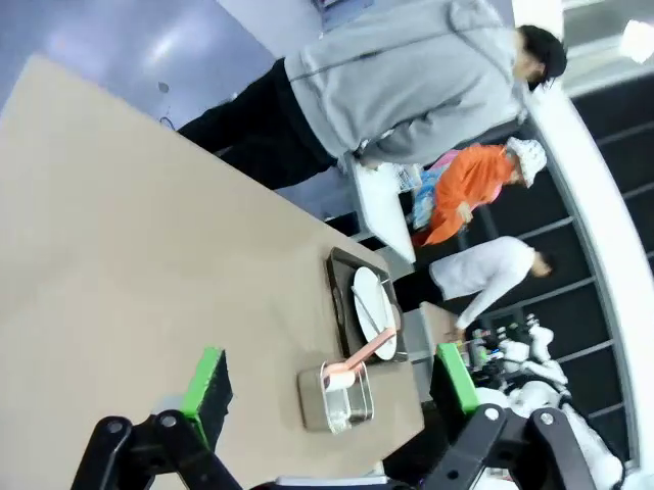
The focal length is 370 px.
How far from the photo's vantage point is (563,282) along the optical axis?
394.0cm

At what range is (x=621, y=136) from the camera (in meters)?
3.468

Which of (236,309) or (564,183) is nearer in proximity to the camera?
(236,309)

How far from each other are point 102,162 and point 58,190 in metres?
0.079

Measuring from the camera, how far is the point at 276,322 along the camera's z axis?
61.5cm

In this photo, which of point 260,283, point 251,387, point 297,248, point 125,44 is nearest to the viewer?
point 251,387

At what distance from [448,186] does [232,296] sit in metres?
1.550

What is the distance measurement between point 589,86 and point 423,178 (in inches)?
151.17

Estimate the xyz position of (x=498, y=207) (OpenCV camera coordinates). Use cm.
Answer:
(228.2, -57.4, 454.8)

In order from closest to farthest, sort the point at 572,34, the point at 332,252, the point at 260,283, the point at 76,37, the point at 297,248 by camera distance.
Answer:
the point at 260,283 → the point at 297,248 → the point at 332,252 → the point at 76,37 → the point at 572,34

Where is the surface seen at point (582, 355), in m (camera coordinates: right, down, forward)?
(3.143, 1.284, 3.654)

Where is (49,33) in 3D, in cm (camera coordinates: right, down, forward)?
(-119.3, -94.1, 107.0)

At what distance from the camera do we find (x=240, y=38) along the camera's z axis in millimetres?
2728

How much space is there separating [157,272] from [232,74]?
2.440 metres

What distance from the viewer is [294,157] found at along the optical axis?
1037 mm

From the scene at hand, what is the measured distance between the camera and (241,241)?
605 millimetres

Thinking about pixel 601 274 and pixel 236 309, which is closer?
pixel 236 309

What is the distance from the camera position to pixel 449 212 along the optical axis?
6.185 feet

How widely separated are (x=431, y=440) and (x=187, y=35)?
2.832 metres

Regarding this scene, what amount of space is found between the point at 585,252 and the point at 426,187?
320.0cm

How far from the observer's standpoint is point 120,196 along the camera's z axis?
1.331 feet

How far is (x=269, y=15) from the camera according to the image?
9.636 ft
